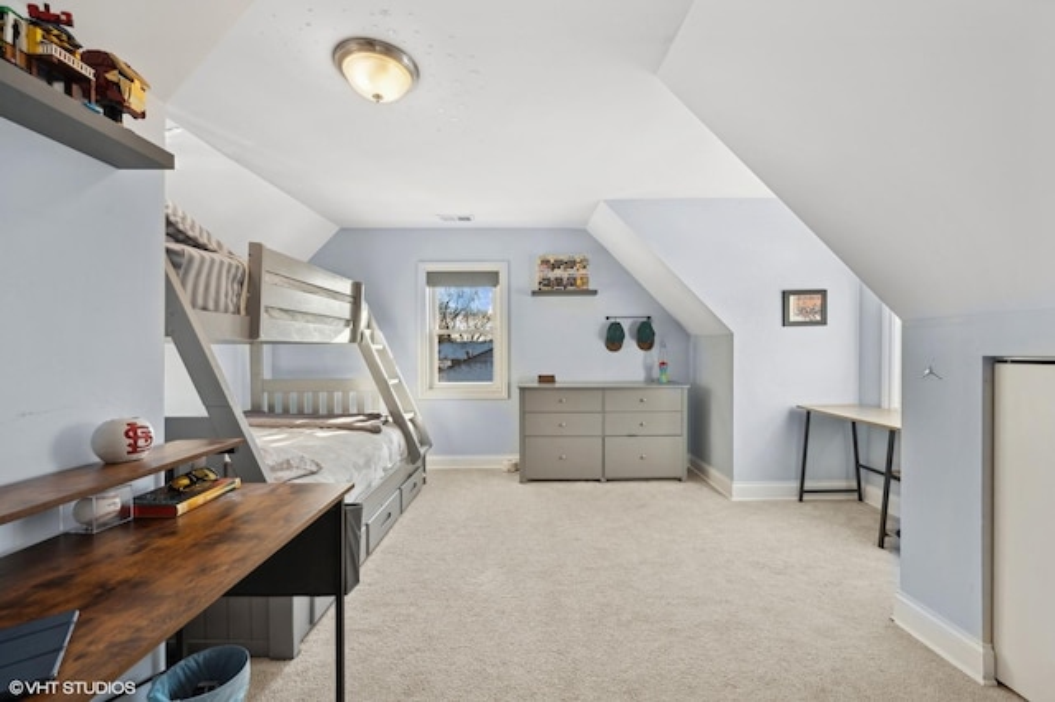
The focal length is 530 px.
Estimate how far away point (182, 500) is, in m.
1.450
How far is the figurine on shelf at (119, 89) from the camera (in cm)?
123.6
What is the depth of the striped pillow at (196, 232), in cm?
212.1
